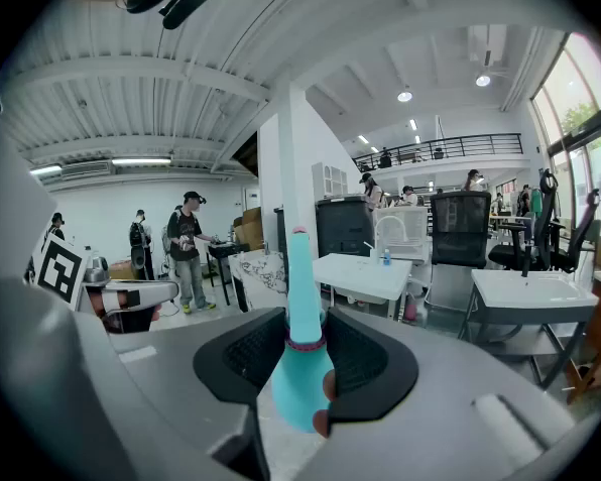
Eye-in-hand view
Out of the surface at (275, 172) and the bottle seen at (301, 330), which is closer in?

The bottle seen at (301, 330) is in front.

